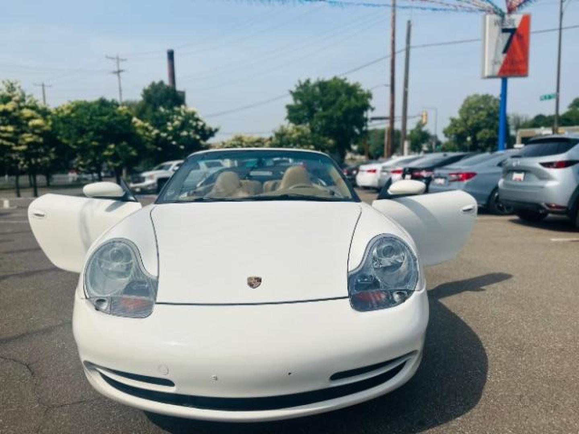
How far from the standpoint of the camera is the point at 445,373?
8.90 feet

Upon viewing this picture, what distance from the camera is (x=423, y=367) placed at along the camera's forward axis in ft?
9.10

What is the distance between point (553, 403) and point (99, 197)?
10.9 ft

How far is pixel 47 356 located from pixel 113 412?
1.00 meters

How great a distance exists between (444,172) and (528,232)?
267 cm

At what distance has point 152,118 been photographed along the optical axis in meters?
40.3

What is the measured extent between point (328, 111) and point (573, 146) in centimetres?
3966

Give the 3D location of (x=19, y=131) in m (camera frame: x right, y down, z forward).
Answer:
(-10.87, -3.43, 19.17)

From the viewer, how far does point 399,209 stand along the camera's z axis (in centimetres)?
357

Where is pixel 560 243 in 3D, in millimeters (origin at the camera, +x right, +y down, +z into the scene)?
(3762, 371, 6617)

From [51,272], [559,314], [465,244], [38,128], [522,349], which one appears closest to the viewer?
[522,349]

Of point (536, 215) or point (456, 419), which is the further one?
point (536, 215)

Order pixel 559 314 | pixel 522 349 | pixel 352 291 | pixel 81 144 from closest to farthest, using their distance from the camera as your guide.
pixel 352 291 < pixel 522 349 < pixel 559 314 < pixel 81 144

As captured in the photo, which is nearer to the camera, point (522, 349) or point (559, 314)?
point (522, 349)

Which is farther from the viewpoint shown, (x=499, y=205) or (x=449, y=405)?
(x=499, y=205)

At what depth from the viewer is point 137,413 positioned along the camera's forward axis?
2.37 metres

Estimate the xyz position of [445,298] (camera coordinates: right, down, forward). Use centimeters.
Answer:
(136, 71, 416)

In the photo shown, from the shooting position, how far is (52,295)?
14.9 ft

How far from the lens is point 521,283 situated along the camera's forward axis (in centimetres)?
464

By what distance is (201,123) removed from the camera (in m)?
41.4

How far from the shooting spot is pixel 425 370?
274 cm

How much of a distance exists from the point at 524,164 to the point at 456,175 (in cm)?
213

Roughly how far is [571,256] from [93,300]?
5665mm
